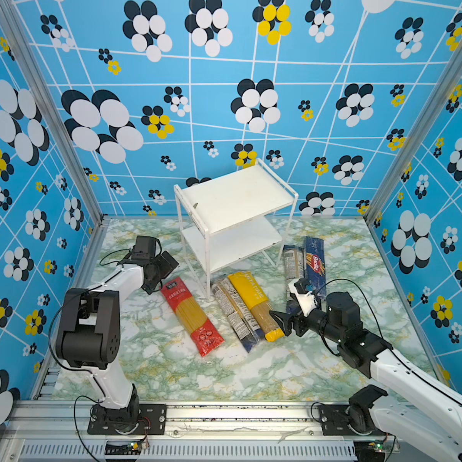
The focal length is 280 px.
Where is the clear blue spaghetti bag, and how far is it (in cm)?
(228, 299), 94.2 cm
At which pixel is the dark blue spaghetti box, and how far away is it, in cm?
(311, 245), 108.3 cm
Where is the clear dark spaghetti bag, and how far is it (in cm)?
(294, 256), 105.5 cm
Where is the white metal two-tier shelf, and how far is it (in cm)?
(227, 218), 76.6 cm
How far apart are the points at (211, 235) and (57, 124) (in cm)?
64.2
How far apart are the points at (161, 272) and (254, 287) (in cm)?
32.5
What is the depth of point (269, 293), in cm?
99.7
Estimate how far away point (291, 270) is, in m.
1.022
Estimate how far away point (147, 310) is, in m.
0.960
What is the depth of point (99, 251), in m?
1.124
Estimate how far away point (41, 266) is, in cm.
88.0
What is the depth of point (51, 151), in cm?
92.9
